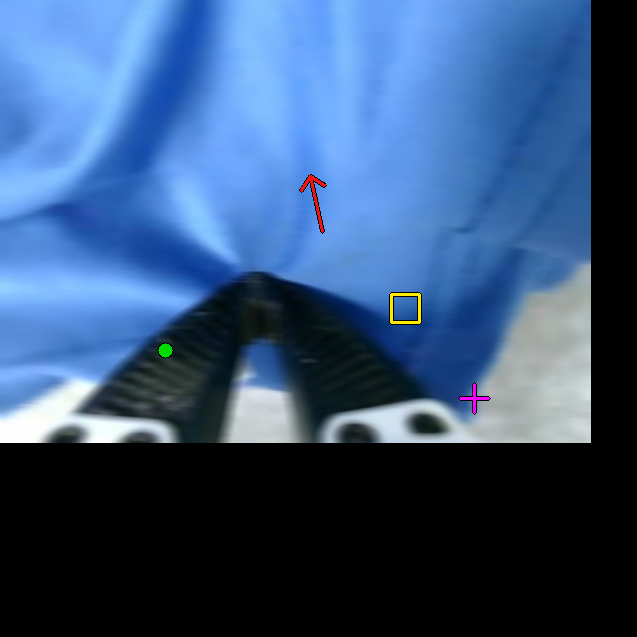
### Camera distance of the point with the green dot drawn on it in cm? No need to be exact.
10 centimeters.

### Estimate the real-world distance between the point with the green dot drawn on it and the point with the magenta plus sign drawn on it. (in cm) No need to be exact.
9 centimeters.

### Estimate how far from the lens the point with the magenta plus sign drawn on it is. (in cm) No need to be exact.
13 centimeters.

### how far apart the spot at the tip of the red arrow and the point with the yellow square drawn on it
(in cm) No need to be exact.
5 centimeters.

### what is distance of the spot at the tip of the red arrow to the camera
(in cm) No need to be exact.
11 centimeters.

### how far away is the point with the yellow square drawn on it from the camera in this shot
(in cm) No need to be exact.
12 centimeters.

